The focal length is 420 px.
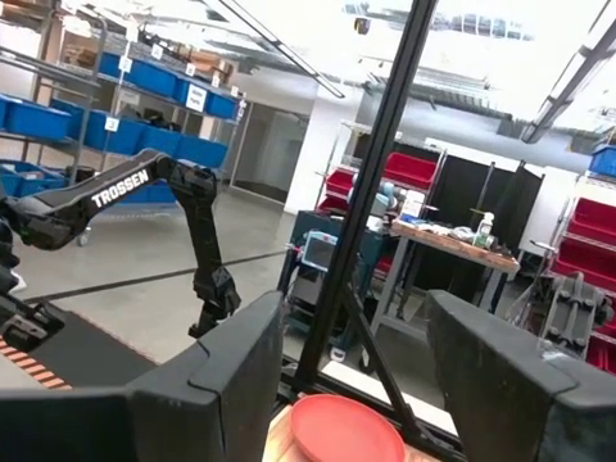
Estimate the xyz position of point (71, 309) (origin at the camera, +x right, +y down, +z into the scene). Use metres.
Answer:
(-1.375, 0.459, 2.404)

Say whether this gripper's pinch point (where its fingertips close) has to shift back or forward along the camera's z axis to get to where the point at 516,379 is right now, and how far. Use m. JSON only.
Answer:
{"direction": "back", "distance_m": 0.044}

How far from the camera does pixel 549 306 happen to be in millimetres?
437

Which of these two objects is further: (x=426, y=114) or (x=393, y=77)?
(x=426, y=114)

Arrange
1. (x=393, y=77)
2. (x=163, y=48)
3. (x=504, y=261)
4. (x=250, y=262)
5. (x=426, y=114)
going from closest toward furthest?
(x=393, y=77) < (x=504, y=261) < (x=163, y=48) < (x=250, y=262) < (x=426, y=114)

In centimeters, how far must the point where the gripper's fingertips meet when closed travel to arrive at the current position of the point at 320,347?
73.3

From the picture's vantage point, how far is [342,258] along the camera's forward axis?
770 millimetres

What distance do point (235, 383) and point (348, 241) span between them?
2.314 ft

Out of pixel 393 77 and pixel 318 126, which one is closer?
pixel 393 77

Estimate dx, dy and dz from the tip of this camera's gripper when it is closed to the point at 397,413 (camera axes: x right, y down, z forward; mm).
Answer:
(150, 312, 635)

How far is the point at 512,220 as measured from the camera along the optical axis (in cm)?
350.2

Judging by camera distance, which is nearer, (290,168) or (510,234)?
(510,234)

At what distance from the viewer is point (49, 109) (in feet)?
9.65

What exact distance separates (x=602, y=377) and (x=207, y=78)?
4.01 m

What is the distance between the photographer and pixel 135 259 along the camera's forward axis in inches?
137.53

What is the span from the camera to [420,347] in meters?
3.29

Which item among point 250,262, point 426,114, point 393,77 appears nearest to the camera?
point 393,77

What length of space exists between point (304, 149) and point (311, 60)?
3.799ft

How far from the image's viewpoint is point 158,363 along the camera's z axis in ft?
7.03

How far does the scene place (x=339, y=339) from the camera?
276.8cm

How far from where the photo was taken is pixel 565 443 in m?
0.06

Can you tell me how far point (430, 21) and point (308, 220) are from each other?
2108 mm

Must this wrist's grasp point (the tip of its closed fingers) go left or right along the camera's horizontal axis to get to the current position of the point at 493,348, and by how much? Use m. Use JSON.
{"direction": "right", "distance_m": 0.021}

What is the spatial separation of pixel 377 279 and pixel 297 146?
10.843 ft

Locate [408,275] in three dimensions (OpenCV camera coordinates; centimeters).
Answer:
(73.5, 32.3, 301.9)

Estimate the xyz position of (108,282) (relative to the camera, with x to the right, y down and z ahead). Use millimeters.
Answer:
(-1398, 364, 2905)

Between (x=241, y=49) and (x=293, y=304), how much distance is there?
149.20 inches
